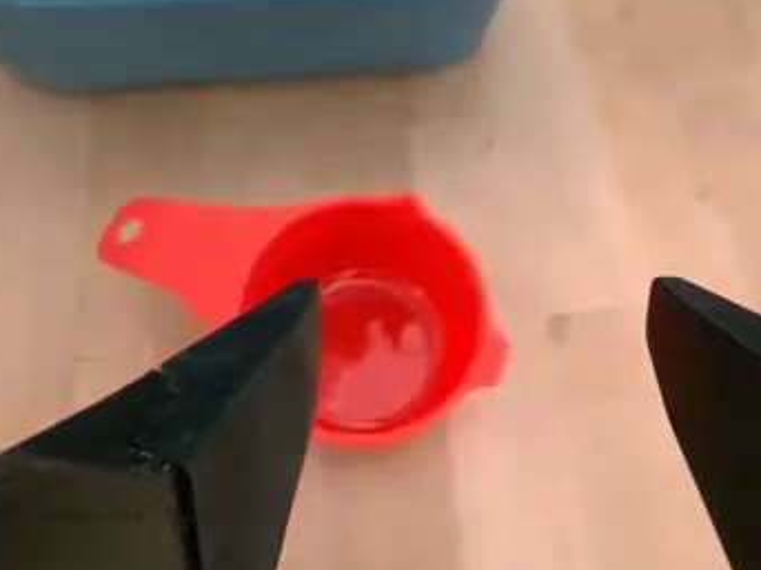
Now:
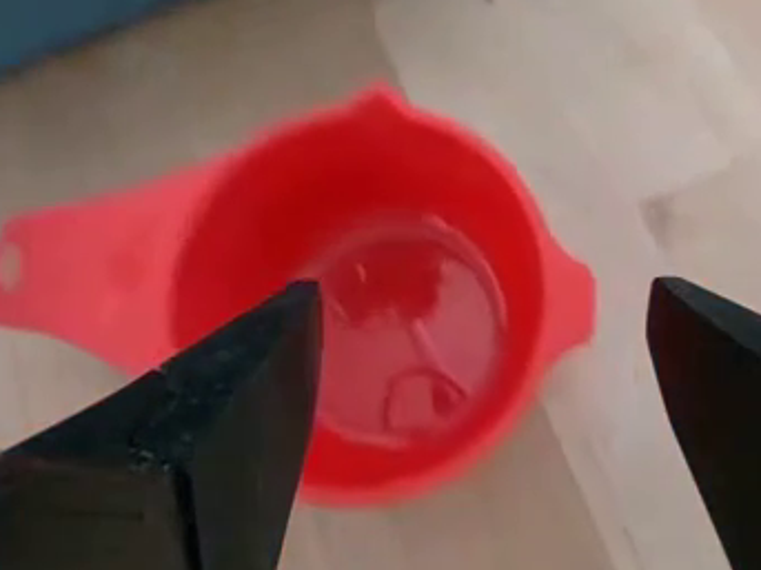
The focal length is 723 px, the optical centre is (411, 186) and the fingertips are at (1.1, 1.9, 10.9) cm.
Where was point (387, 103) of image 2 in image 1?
[413, 205]
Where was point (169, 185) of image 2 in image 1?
[260, 212]
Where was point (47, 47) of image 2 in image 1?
[166, 82]
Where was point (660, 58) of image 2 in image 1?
[587, 222]
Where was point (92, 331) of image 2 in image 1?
[187, 292]
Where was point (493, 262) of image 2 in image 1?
[445, 323]
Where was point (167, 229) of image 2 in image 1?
[249, 240]
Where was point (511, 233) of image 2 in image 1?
[468, 307]
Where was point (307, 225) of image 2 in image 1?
[331, 264]
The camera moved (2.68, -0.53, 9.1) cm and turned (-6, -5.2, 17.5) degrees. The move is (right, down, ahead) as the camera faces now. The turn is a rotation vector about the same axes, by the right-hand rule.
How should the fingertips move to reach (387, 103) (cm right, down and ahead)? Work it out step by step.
Match in image 1: (413, 205)
Lens distortion: small
Without the rotation = (413, 205) rotated by (6, 5.2, -17.5) degrees = (472, 119)
Disparity in x = 472 - 387 = 85 px
Pixels from centre = 472 - 411 = 61 px
Depth = (focal length × move right - pixels from centre × move ahead) / disparity = (723 × 2.68 - 61 × 9.1) / 85 = (1937.64 - 555.1) / 85 = 1382.54 / 85 = 16.3 cm
Right of the camera = (x - centre x) × depth / focal length = (387 - 411) × 16.3 / 723 = -0.5 cm
Down from the camera = (y - centre y) × depth / focal length = (103 - 186) × 16.3 / 723 = -1.9 cm
Offset = (right, down, depth) - fingertips = (-0.5, -1.9, 16.3) - (1.1, 1.9, 10.9) = (-1.6, -3.8, 5.4) cm
Is that point where the fingertips would close? no
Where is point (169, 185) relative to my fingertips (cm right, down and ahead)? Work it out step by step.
Match in image 1: (260, 212)
Lens distortion: small
Without the rotation = (260, 212) rotated by (6, 5.2, -17.5) degrees = (330, 171)
Disparity in x = 330 - 169 = 161 px
Pixels from centre = 330 - 411 = -81 px
Depth = (focal length × move right - pixels from centre × move ahead) / disparity = (723 × 2.68 - (-81) × 9.1) / 161 = (1937.64 - (-737.1)) / 161 = 2674.74 / 161 = 16.6 cm
Right of the camera = (x - centre x) × depth / focal length = (169 - 411) × 16.6 / 723 = -5.6 cm
Down from the camera = (y - centre y) × depth / focal length = (185 - 186) × 16.6 / 723 = 0.0 cm
Offset = (right, down, depth) - fingertips = (-5.6, 0.0, 16.6) - (1.1, 1.9, 10.9) = (-6.7, -1.9, 5.7) cm
Is that point where the fingertips would close? no
